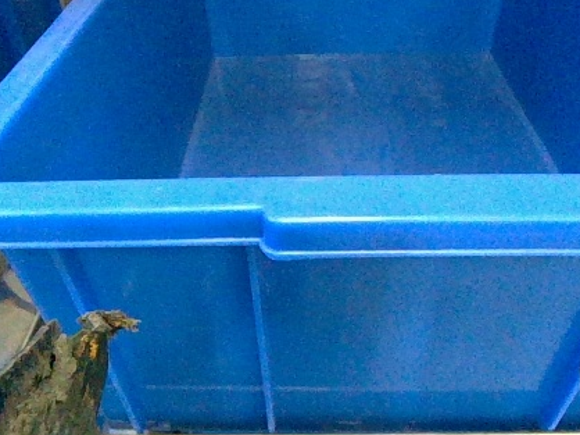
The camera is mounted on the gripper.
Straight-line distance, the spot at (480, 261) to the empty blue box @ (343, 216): 0.06 m.
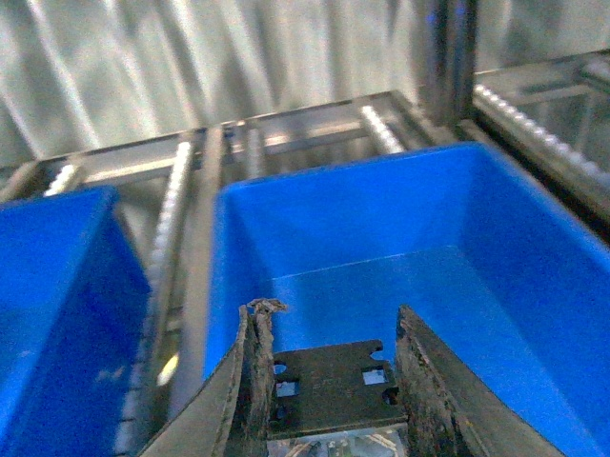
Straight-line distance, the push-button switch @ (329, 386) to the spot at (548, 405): 0.41 m.
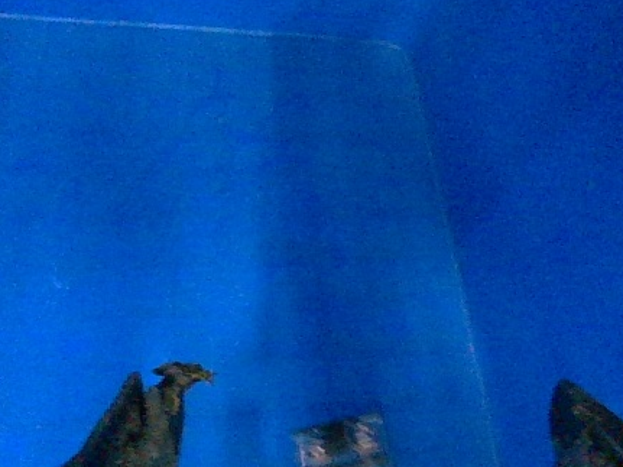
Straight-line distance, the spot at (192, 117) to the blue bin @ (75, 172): 0.06 m.
